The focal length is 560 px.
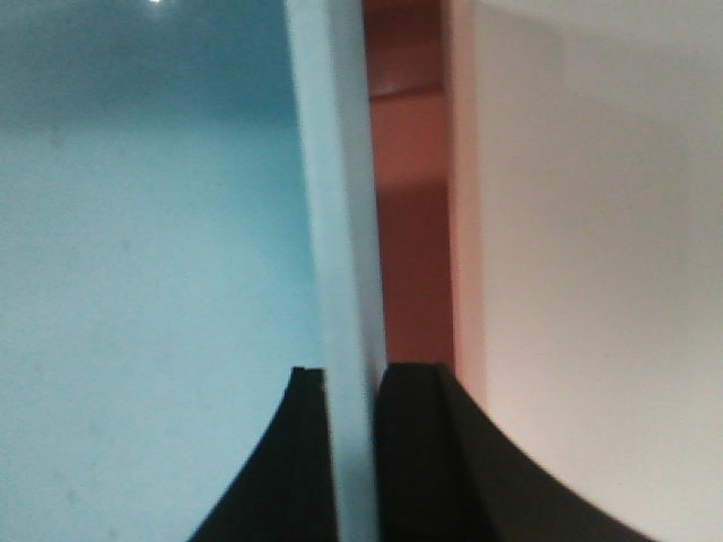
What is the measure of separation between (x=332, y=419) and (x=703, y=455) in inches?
9.36

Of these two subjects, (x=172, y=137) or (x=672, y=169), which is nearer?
(x=172, y=137)

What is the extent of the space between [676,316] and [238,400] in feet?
0.613

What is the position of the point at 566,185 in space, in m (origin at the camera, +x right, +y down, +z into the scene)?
(0.086, -0.028, 0.234)

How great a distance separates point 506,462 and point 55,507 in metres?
0.191

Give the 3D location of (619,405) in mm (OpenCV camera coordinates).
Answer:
(118, 69, 254)

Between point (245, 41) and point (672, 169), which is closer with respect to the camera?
point (245, 41)

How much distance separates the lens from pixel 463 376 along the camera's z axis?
0.246m

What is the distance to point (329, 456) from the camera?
0.081m

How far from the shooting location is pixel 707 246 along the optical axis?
0.769 ft

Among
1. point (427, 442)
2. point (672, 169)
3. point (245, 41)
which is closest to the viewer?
point (427, 442)

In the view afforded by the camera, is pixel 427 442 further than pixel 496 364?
No

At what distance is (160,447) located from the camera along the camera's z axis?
0.199 m

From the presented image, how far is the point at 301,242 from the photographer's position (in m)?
0.199

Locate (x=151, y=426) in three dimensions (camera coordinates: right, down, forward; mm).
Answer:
(-73, 61, 198)

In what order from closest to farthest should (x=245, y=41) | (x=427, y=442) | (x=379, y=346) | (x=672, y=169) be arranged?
(x=427, y=442)
(x=379, y=346)
(x=245, y=41)
(x=672, y=169)

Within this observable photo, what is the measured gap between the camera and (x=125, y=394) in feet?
0.648

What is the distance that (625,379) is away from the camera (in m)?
0.251

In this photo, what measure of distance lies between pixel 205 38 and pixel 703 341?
0.770 feet

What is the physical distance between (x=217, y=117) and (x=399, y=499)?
145 mm

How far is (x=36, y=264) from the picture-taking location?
0.641ft

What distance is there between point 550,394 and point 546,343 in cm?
2.5

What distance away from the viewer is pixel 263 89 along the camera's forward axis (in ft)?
0.607
